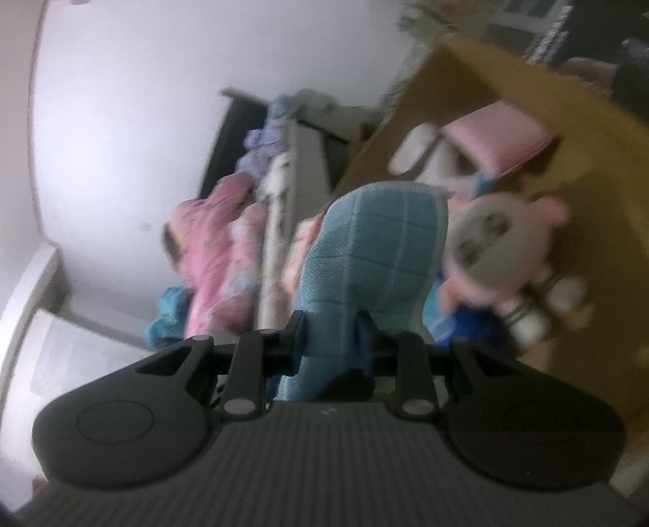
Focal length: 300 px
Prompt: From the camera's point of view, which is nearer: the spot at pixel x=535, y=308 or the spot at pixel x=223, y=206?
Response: spot at pixel x=535, y=308

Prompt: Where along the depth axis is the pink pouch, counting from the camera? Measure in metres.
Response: 0.25

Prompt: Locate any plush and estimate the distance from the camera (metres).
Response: x=499, y=247, 0.20 m

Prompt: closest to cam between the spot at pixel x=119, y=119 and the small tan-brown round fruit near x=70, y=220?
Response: Not in the image

